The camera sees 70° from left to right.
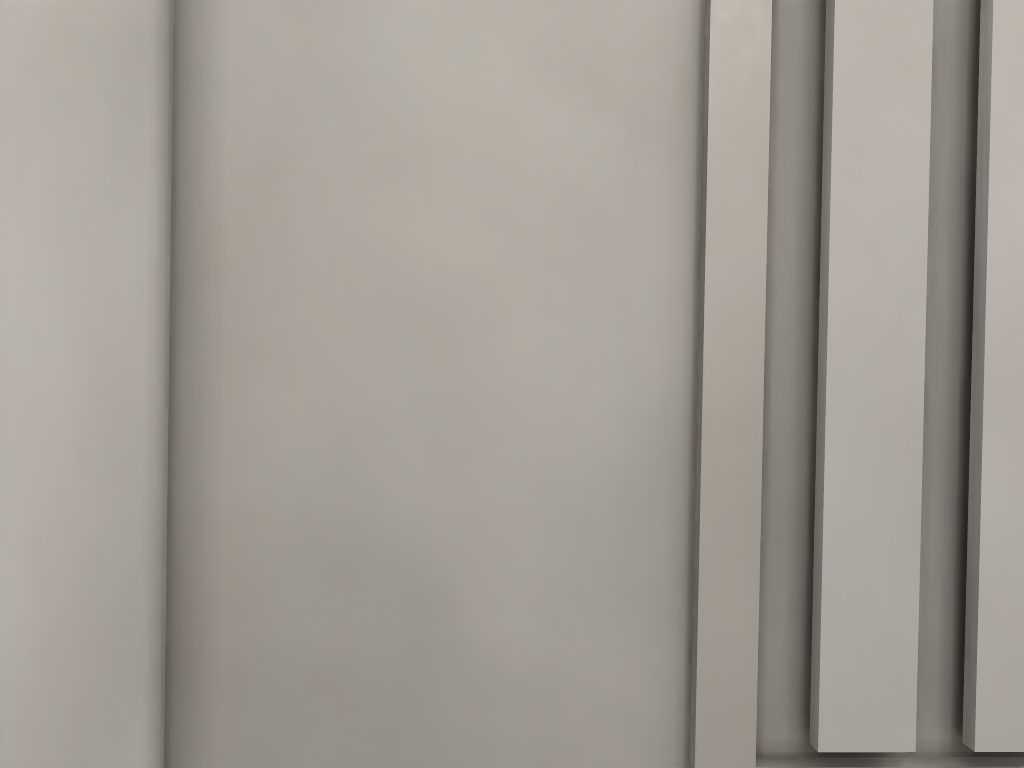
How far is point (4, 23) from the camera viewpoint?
380 millimetres

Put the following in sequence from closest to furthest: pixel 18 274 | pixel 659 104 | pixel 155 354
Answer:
pixel 18 274
pixel 155 354
pixel 659 104

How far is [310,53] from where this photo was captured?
23.12 inches

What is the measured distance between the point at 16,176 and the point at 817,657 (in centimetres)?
63.9

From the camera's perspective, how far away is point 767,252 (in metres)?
0.603

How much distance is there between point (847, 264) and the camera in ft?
1.888

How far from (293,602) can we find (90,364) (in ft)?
0.804

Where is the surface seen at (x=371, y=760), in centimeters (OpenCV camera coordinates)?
(-11.5, 30.8, 59.6)

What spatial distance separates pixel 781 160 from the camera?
0.603 metres

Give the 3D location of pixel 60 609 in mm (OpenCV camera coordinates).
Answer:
(-273, 136, 440)

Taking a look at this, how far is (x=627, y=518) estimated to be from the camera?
1.973ft

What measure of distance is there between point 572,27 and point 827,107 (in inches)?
8.47

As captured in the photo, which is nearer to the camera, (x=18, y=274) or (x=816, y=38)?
(x=18, y=274)

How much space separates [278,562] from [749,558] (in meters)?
0.382

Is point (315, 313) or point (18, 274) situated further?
point (315, 313)

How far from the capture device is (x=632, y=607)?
1.976 feet

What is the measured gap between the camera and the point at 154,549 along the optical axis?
0.565 metres

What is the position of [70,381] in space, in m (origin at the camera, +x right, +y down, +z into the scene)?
(-0.271, -0.002, 0.446)

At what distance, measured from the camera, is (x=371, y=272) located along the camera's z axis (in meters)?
0.591

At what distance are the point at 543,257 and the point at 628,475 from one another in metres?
0.193

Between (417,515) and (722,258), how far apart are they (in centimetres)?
32.3

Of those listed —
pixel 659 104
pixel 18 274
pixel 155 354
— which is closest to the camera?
pixel 18 274

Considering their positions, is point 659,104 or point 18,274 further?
point 659,104
